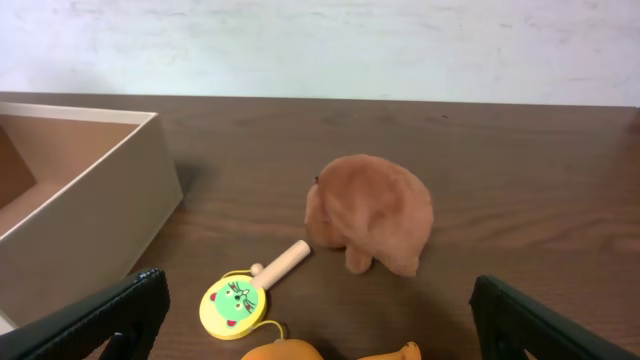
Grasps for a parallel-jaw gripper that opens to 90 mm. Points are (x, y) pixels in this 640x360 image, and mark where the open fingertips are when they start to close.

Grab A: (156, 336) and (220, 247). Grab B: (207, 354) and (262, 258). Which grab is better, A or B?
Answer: B

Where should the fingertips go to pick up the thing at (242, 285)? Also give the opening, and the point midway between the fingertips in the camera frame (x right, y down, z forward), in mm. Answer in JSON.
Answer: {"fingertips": [[248, 257], [289, 318]], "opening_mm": 71, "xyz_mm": [-40, 87, 263]}

